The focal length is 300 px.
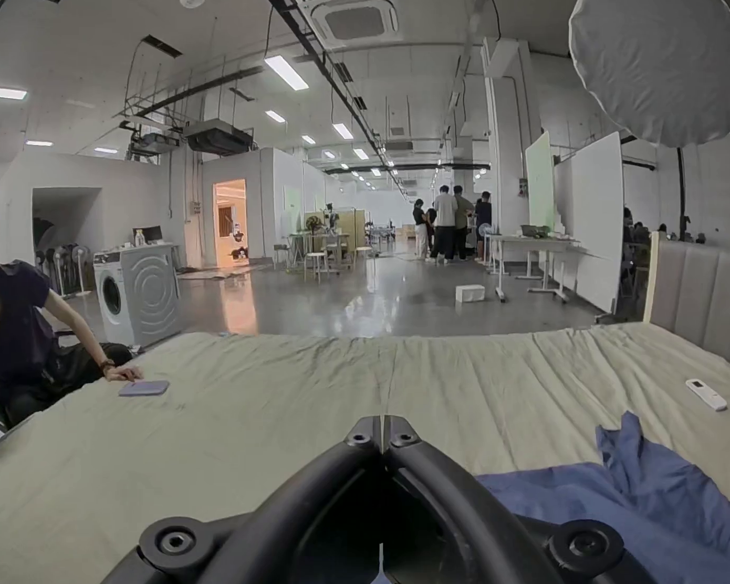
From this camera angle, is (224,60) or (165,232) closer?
(224,60)

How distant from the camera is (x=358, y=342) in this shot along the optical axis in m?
0.98

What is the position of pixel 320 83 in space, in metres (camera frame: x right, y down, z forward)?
(-1.076, -4.707, 5.679)

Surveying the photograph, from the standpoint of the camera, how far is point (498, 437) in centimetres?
46.9

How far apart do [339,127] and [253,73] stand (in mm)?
3268

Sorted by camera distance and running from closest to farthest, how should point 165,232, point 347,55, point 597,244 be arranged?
point 597,244
point 347,55
point 165,232

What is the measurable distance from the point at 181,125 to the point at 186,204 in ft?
6.69

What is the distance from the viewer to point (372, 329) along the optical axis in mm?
2717

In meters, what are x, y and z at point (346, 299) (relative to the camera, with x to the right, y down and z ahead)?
(-0.236, 0.092, 3.876)

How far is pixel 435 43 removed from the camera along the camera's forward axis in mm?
4672

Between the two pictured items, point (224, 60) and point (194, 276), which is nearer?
point (224, 60)

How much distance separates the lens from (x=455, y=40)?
14.637ft

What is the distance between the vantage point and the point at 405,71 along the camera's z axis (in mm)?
5813

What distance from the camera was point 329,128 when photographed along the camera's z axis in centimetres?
722.5

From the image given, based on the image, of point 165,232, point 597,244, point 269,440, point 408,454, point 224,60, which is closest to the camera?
point 408,454

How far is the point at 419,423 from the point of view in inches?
21.33

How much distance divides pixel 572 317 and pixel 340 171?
6549 mm

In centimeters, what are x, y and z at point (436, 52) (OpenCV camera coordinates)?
(148.0, -519.1, 498.9)

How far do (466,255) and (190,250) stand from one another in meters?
6.78

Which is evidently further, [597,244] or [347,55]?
[347,55]

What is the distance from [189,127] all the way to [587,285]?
794.8 cm

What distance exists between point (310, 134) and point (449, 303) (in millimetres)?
6416

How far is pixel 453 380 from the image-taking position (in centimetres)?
70.1
